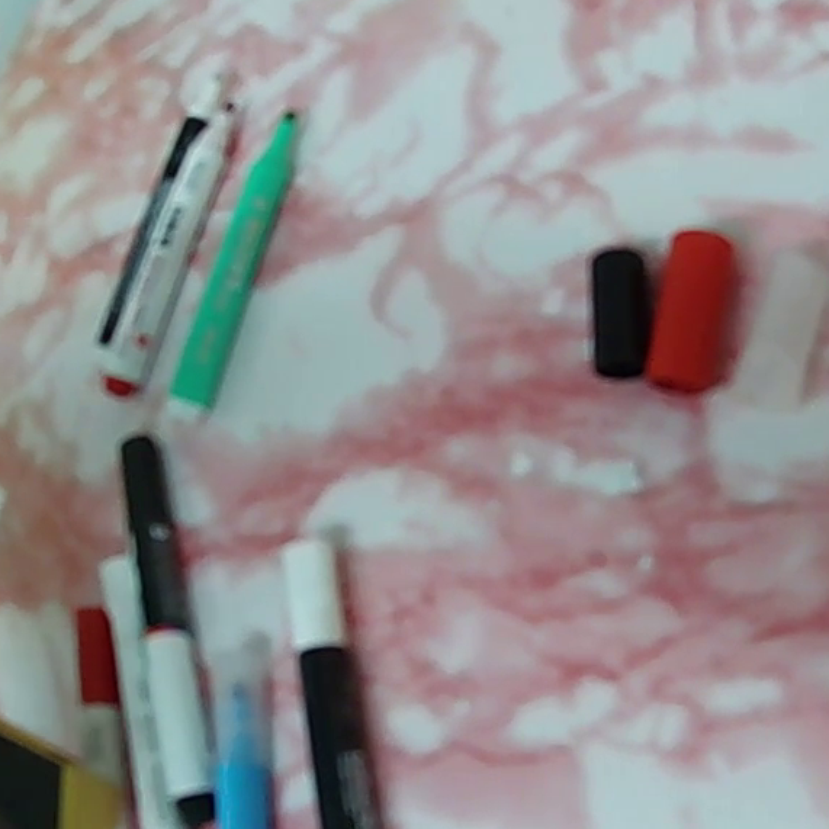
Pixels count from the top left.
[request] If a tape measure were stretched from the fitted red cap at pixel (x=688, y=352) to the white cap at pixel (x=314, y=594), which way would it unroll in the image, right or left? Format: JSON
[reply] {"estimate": "left"}
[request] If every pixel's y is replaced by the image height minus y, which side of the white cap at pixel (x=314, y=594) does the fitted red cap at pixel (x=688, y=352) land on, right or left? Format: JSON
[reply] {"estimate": "right"}
